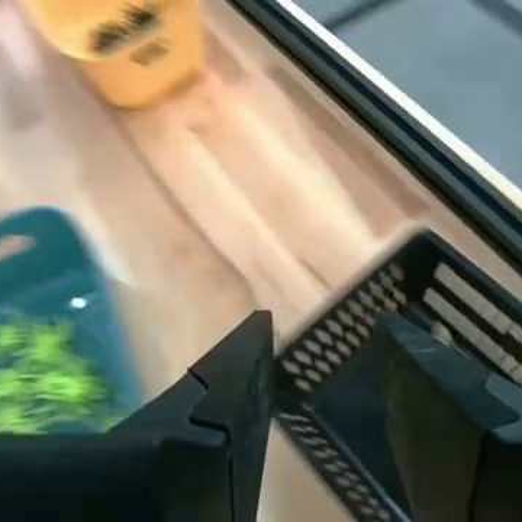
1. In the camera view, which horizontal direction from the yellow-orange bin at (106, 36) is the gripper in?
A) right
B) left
A)
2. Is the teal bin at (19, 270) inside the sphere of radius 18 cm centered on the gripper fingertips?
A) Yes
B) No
B)
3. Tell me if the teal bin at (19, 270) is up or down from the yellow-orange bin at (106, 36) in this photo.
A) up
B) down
B)
